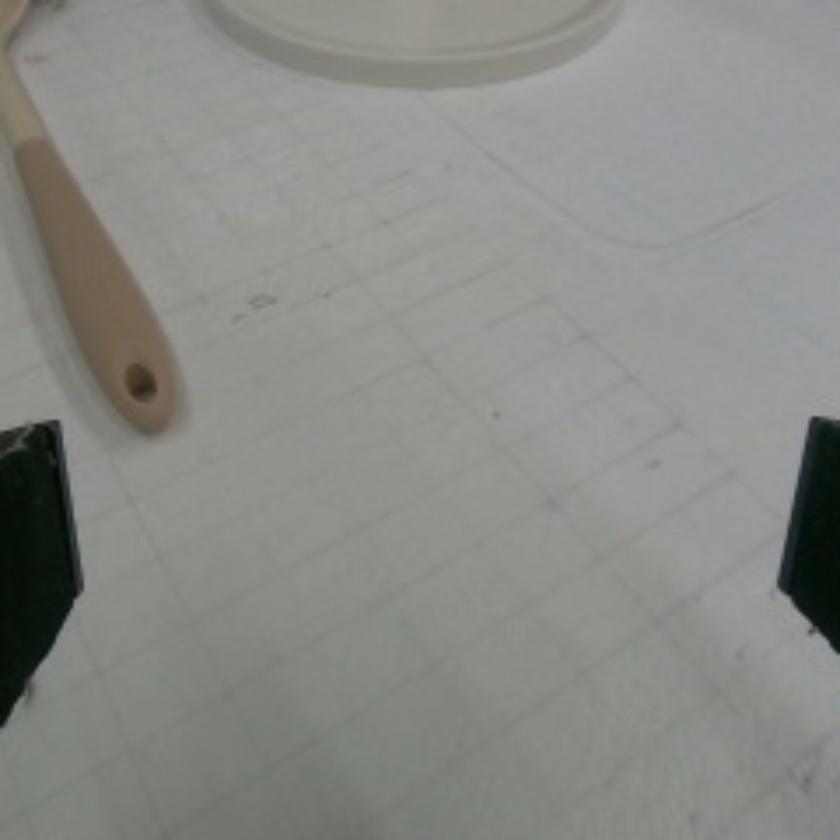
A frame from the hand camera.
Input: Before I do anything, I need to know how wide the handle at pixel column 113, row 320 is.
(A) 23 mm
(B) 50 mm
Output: (A) 23 mm
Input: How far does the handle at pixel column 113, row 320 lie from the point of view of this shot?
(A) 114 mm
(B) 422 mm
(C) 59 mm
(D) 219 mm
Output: (D) 219 mm
